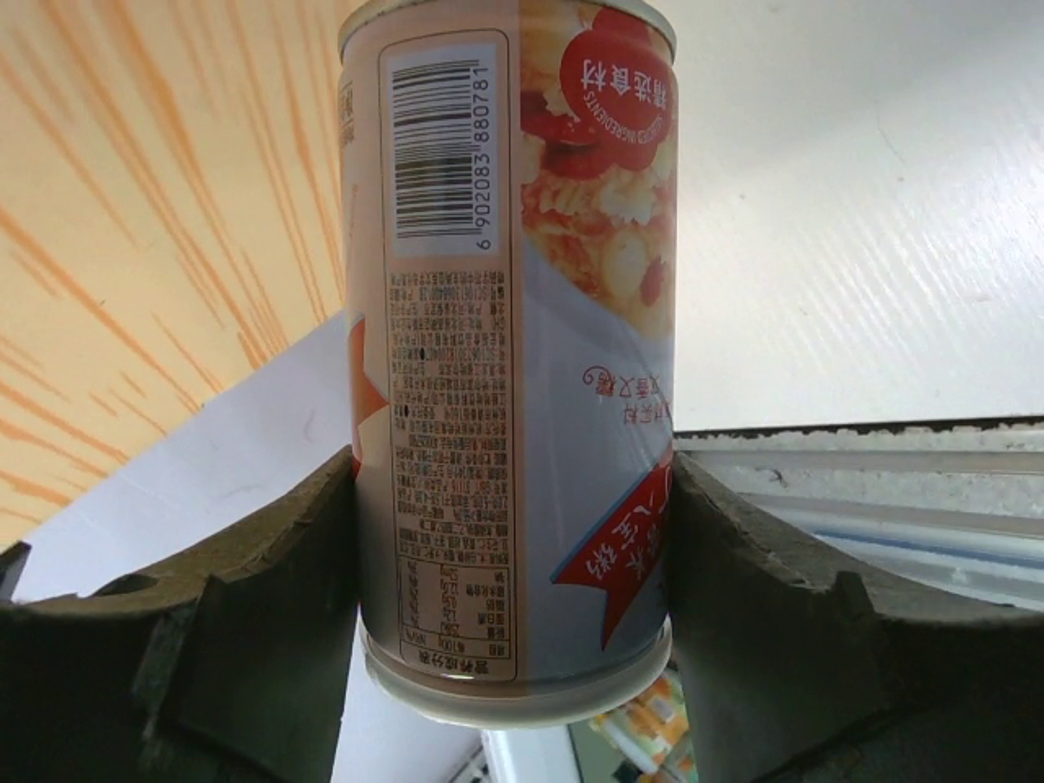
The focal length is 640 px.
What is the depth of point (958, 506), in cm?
23.5
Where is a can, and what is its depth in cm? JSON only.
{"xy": [509, 126], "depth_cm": 9.0}
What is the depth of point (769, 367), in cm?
26.4
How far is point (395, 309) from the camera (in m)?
0.10
